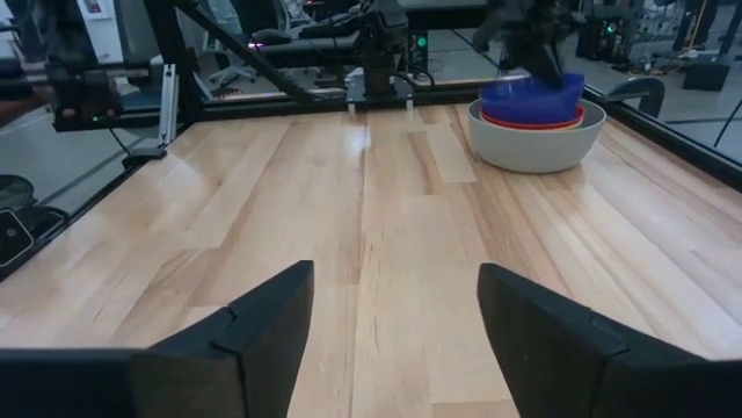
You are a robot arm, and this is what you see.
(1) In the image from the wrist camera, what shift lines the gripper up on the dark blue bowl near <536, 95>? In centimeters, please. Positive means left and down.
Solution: -18.1, -2.9
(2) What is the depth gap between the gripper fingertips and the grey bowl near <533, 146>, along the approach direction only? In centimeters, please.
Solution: 32.5
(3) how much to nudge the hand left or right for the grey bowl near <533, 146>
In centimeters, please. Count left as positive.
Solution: -17.5
